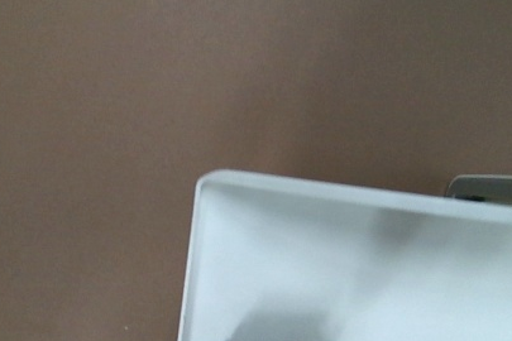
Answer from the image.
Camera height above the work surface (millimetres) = 347
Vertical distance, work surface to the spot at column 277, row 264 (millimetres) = 150
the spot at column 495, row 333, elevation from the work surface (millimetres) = 152
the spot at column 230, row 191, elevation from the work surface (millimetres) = 154
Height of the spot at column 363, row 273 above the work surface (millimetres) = 151
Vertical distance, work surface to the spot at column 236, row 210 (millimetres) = 153
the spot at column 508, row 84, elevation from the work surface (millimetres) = 0
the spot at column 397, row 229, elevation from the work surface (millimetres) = 157
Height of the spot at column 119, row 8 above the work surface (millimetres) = 0
